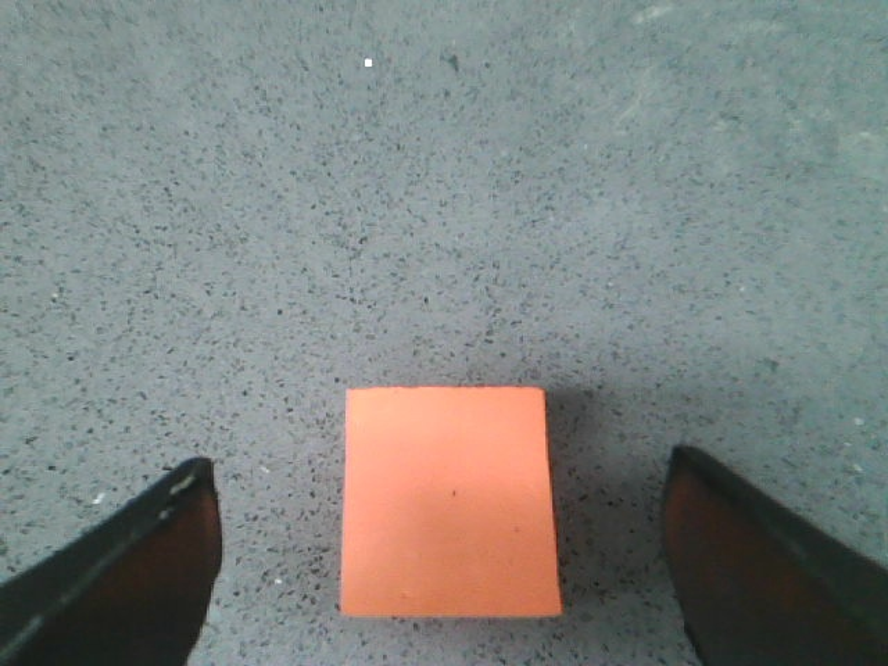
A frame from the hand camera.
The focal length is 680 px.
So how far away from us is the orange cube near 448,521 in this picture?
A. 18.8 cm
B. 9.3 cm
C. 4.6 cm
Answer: A
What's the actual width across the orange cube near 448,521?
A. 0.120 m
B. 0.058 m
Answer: B
